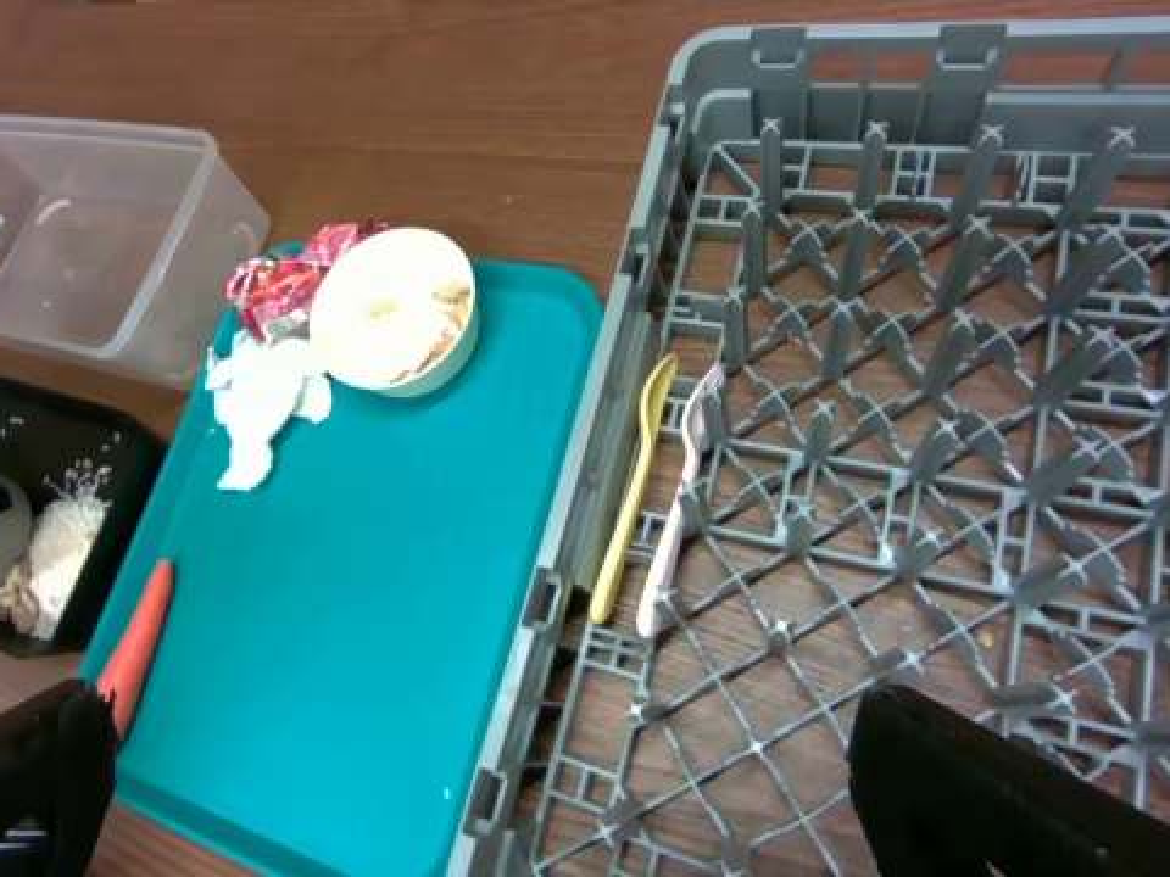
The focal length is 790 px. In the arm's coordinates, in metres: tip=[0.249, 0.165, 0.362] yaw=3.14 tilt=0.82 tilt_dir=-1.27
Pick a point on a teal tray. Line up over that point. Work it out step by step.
Teal tray: at (354, 568)
Spot straight below the gripper: (693, 723)
Offset right in the picture ≈ -0.208 m
Offset up in the picture ≈ 0.096 m
Picture right, in the arm's axes = (cos(yaw), sin(yaw)) = (cos(3.14), sin(3.14)) = (-1.000, 0.002)
Picture up, in the arm's axes = (-sin(yaw), cos(yaw)) = (-0.002, -1.000)
Move = offset right × picture right + offset up × picture up = -0.208 × (-1.000, 0.002) + 0.096 × (-0.002, -1.000) = (0.208, -0.096) m
Target = tip + move = (0.249, 0.165) + (0.208, -0.096) = (0.457, 0.069) m
Distance to move = √(0.208² + (-0.096)²) = 0.229 m
Lined up already (within 0.02 m)? 0.229 ≥ 0.02, so no
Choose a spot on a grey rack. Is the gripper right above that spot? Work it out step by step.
Grey rack: at (1010, 442)
Spot straight below the gripper: (693, 723)
Offset right in the picture ≈ 0.175 m
Offset up in the picture ≈ 0.140 m
Picture right, in the arm's axes = (cos(yaw), sin(yaw)) = (cos(3.14), sin(3.14)) = (-1.000, 0.002)
Picture up, in the arm's axes = (-sin(yaw), cos(yaw)) = (-0.002, -1.000)
Move = offset right × picture right + offset up × picture up = 0.175 × (-1.000, 0.002) + 0.140 × (-0.002, -1.000) = (-0.175, -0.140) m
Target = tip + move = (0.249, 0.165) + (-0.175, -0.140) = (0.074, 0.025) m
Distance to move = √((-0.175)² + (-0.140)²) = 0.224 m
Lined up (within 0.02 m)? 0.224 ≥ 0.02, so no
